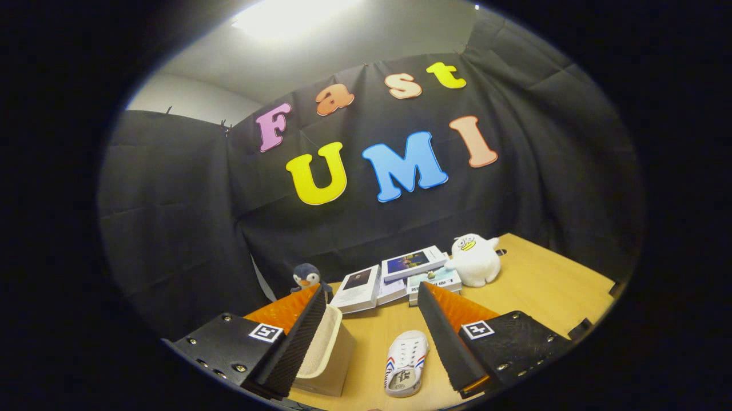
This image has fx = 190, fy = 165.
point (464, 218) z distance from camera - 34in
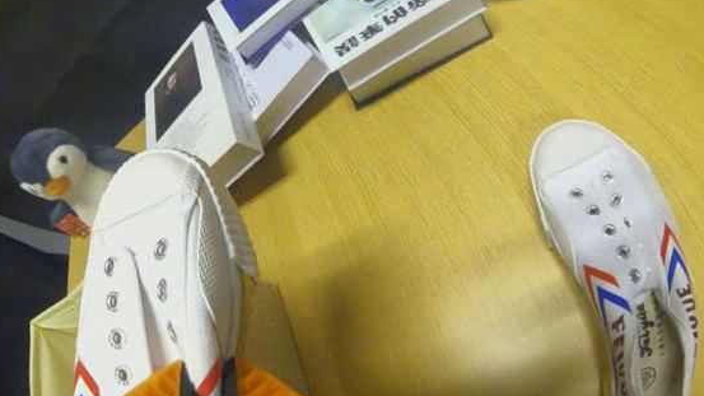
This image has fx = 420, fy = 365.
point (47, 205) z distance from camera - 35in
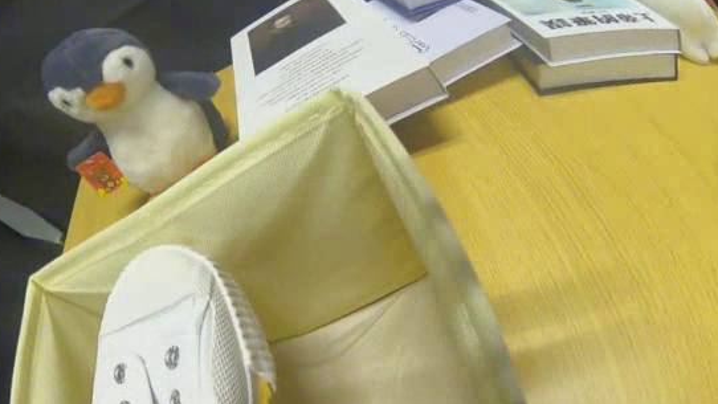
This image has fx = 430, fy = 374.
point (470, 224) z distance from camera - 12in
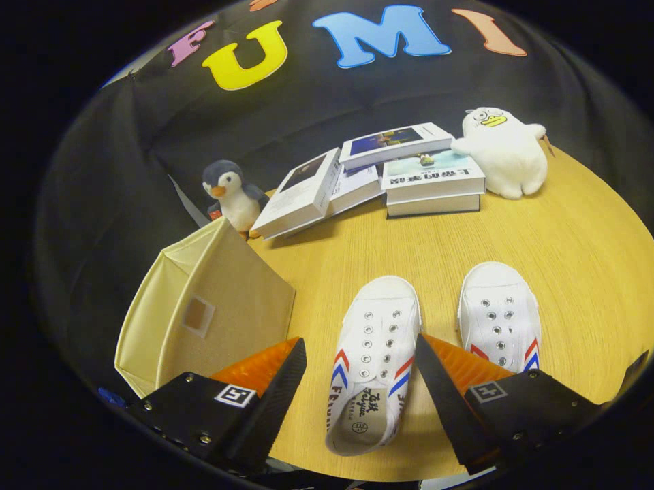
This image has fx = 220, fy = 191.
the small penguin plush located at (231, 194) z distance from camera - 19in
